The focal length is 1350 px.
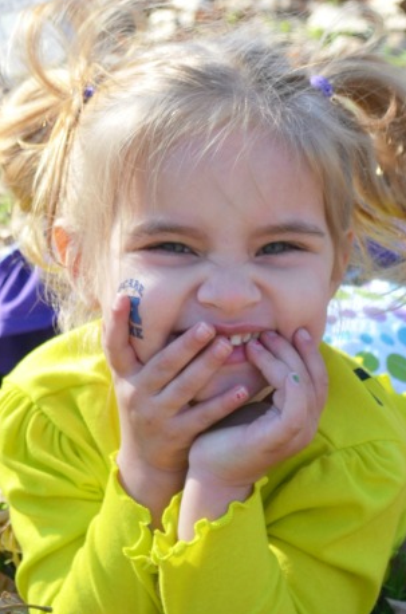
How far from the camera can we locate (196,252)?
226 cm

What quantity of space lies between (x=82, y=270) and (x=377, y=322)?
1000 millimetres

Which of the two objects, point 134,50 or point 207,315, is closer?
point 207,315

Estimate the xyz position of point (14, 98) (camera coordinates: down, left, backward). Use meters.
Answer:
(-0.46, 0.42, -2.95)

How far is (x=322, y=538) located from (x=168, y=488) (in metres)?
0.28

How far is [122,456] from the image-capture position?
7.84ft

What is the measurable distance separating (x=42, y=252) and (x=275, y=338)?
2.49 ft

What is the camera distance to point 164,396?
87.7 inches

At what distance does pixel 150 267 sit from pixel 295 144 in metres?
0.34

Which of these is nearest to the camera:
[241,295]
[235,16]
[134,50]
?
[241,295]

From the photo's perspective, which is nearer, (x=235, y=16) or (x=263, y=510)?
(x=263, y=510)

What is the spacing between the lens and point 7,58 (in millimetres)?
3373

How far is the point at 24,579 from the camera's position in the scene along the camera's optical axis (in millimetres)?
2610

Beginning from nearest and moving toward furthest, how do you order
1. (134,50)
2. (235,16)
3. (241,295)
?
(241,295) → (134,50) → (235,16)

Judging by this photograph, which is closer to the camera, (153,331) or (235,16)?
(153,331)

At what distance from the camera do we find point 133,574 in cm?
236

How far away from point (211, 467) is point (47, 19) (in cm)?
118

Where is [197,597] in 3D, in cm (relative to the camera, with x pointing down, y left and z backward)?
(47, 1, -224)

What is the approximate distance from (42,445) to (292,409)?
2.02 feet

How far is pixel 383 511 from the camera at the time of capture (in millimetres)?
2405

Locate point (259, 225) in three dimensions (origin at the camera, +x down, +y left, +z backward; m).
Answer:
(-0.14, -0.09, -2.26)

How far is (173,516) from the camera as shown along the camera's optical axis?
7.50 feet

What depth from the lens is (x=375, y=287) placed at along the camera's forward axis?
3.38 meters
